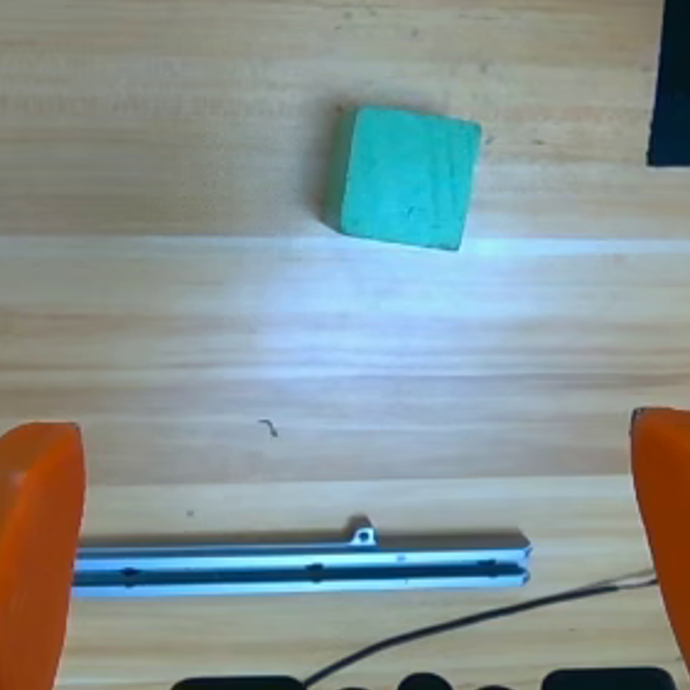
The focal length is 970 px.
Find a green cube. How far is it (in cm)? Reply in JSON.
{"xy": [403, 170], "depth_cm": 30.2}
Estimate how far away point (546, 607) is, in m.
0.39
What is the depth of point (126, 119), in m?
0.33
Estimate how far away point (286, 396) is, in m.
0.36
